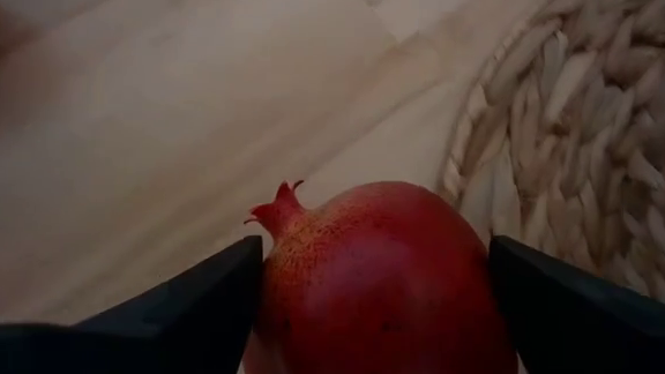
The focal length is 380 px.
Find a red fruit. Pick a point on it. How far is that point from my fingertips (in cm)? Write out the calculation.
Where the fingertips would meet: at (382, 256), depth ≈ 11.0 cm
Red fruit: at (380, 326), depth ≈ 7.9 cm
Forward = object depth − fingertip depth = 7.9 − 11.0 = -3.1 cm
Right of the fingertips ≈ -0.3 cm
Down from the fingertips ≈ 1.0 cm
Straight-line distance = √(forward² + right² + down²) = √((-3.1)² + (-0.3)² + 1.0²) = 3.3 cm
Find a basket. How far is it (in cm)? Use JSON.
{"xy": [584, 126], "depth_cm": 14.7}
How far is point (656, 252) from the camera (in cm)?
12.1
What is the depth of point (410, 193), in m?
0.100
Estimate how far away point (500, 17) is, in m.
0.156
